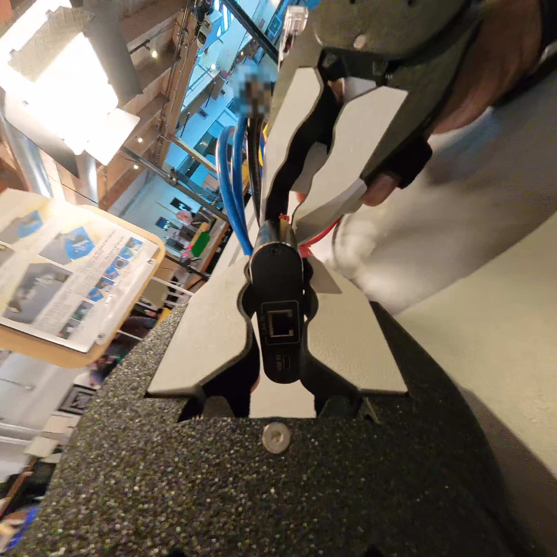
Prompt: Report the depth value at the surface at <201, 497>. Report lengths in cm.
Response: I'd say 4.1 cm.

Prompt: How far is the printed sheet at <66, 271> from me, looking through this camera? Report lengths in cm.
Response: About 51.0 cm from the camera.

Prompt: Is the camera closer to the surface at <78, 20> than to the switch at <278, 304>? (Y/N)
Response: N

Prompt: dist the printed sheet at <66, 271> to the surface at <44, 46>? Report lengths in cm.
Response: Best guess: 41.2 cm.

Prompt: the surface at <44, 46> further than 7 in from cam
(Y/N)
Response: Y

